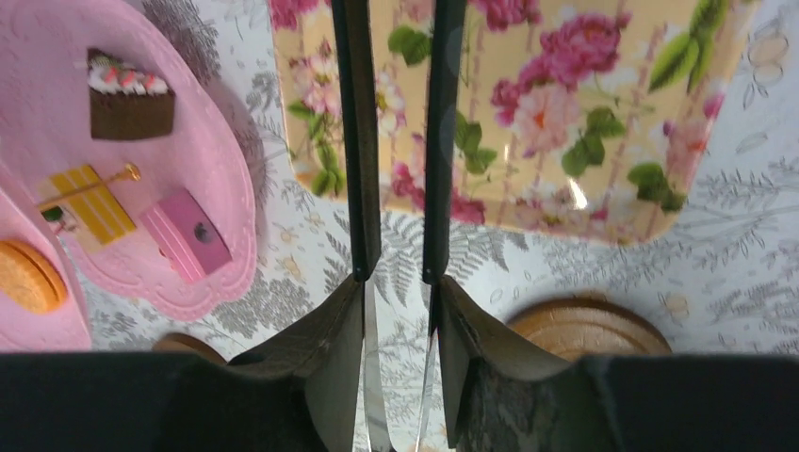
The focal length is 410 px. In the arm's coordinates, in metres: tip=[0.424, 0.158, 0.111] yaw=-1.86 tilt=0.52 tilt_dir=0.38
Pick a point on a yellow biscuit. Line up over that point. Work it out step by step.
Yellow biscuit: pixel (31, 282)
Spot straight below the gripper: (462, 187)
Offset right in the picture ≈ -0.210 m
Offset up in the picture ≈ -0.040 m
Picture right, in the arm's axes = (cos(yaw), sin(yaw)) = (cos(-1.86), sin(-1.86)) = (-0.285, -0.958)
Picture up, in the arm's axes = (-sin(yaw), cos(yaw)) = (0.958, -0.285)
Move = offset right × picture right + offset up × picture up = -0.210 × (-0.285, -0.958) + (-0.040) × (0.958, -0.285) = (0.022, 0.213) m
New position = tip + move = (0.424, 0.158) + (0.022, 0.213) = (0.446, 0.371) m
Distance to move = √(0.022² + 0.213²) = 0.214 m
Already lined up (within 0.02 m)? 0.214 ≥ 0.02, so no
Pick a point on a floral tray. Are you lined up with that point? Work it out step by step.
Floral tray: pixel (595, 75)
Spot straight below the gripper: (462, 187)
Offset right in the picture ≈ 0.059 m
Offset up in the picture ≈ 0.062 m
Picture right, in the arm's axes = (cos(yaw), sin(yaw)) = (cos(-1.86), sin(-1.86)) = (-0.285, -0.958)
Picture up, in the arm's axes = (-sin(yaw), cos(yaw)) = (0.958, -0.285)
Move = offset right × picture right + offset up × picture up = 0.059 × (-0.285, -0.958) + 0.062 × (0.958, -0.285) = (0.043, -0.074) m
New position = tip + move = (0.424, 0.158) + (0.043, -0.074) = (0.467, 0.084) m
Distance to move = √(0.043² + (-0.074)²) = 0.086 m
Lined up (within 0.02 m)? 0.086 ≥ 0.02, so no
